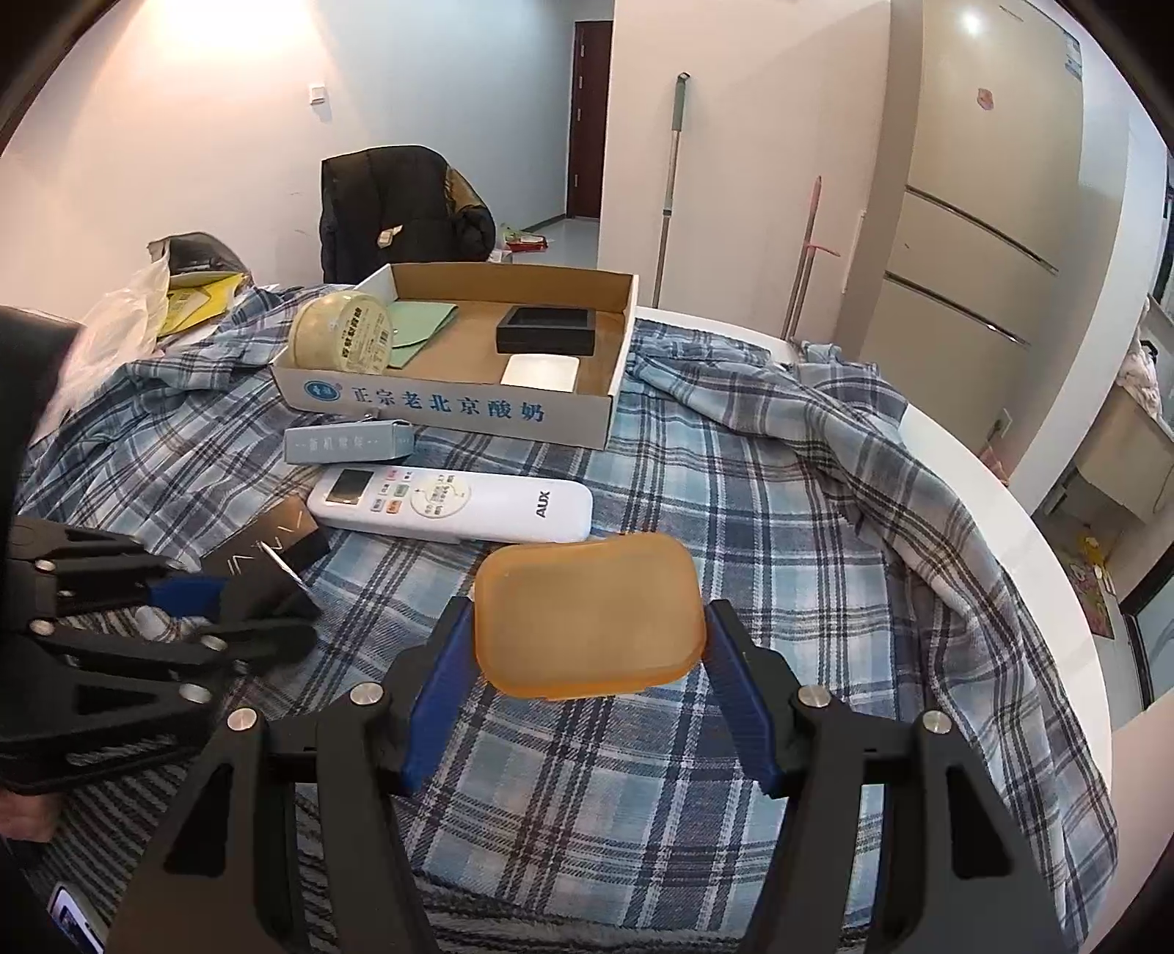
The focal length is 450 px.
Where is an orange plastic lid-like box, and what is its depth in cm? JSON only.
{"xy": [596, 617], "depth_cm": 10.8}
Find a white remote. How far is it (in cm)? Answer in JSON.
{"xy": [376, 498], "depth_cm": 20.3}
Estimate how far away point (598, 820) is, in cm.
12.4
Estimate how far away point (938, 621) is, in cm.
16.0
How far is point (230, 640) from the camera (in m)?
0.11
